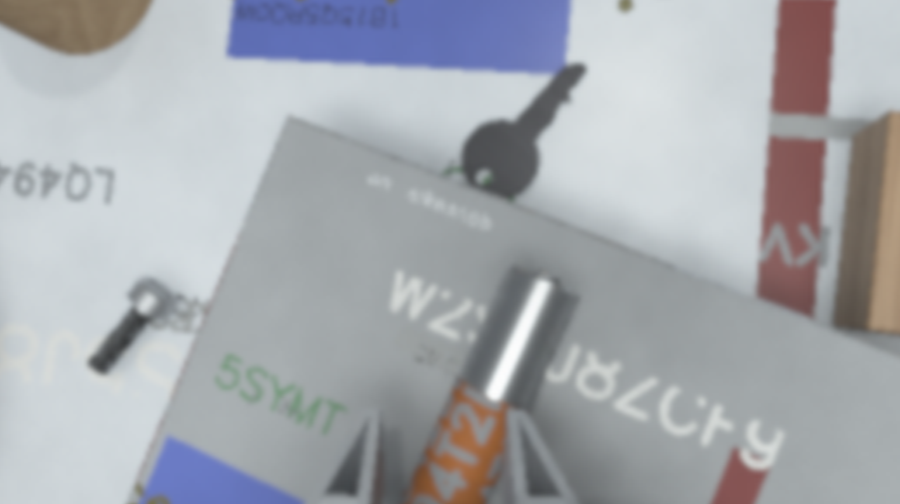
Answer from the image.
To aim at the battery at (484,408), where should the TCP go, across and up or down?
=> Right: 0.7 cm and up: 0.7 cm
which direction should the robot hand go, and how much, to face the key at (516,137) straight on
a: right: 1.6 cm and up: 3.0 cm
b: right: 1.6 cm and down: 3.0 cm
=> a
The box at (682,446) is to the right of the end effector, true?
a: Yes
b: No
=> a
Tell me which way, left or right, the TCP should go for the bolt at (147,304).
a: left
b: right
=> a
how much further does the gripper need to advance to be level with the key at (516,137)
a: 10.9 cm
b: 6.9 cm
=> b
